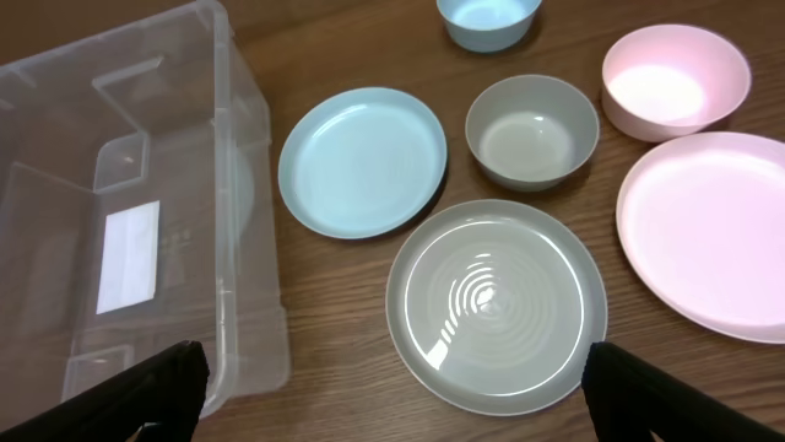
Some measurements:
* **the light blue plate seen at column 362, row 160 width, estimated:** 19.0 cm
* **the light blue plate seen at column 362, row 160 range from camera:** 44.9 cm
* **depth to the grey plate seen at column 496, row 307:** 35.7 cm
